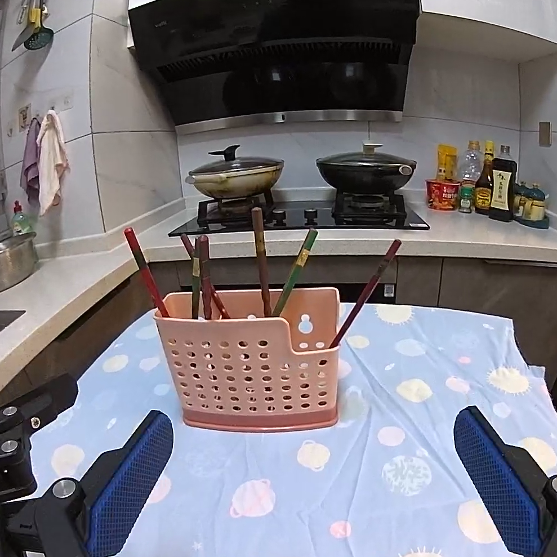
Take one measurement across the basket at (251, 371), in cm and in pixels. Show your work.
Real span ≈ 15.9 cm
Opposite edges: (246, 290), (250, 431)
Span in the image = sqrt((250 - 246)^2 + (431 - 290)^2) = 141 px
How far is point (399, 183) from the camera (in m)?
1.00
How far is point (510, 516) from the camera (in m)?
0.07
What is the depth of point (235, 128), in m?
1.22
